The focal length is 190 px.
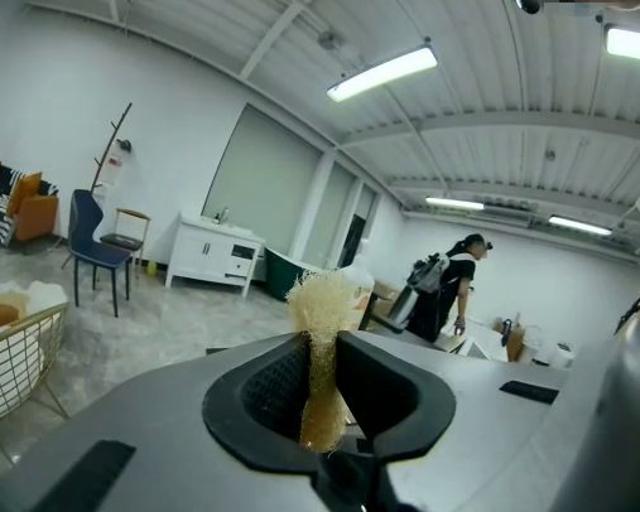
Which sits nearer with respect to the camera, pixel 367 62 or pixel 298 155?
pixel 367 62

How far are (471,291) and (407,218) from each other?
2538 mm

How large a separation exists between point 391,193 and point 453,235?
1.88 m

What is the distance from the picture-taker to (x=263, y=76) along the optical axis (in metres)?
1.91

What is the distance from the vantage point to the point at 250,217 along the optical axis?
2.76 metres

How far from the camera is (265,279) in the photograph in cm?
294.4

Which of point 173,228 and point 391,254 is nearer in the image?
point 173,228

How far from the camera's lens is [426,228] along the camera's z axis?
182.68 inches

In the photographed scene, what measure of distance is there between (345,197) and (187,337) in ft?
11.75

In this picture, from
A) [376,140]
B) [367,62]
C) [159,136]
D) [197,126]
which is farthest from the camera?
[376,140]

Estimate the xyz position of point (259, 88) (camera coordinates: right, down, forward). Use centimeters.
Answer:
(-82.9, -223.7, 196.1)

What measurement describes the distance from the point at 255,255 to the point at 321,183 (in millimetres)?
1801

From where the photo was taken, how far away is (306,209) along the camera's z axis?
327.7 centimetres

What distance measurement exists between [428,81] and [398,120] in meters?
0.82

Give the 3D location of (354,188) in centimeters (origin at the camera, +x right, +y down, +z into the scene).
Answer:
(73.7, -144.9, 391.0)

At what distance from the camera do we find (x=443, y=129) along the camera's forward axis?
175.1 centimetres

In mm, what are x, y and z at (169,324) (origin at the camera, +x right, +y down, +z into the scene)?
(-1216, 584, 1300)

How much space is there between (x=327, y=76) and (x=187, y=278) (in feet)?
10.03

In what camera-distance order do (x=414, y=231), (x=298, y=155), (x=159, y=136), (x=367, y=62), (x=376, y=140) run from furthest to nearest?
(x=414, y=231)
(x=298, y=155)
(x=376, y=140)
(x=159, y=136)
(x=367, y=62)

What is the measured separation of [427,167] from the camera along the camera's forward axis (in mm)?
3040

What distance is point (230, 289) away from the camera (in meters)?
2.41

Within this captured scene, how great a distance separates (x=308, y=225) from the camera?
10.942 feet

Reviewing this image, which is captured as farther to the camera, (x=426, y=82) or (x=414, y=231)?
(x=414, y=231)
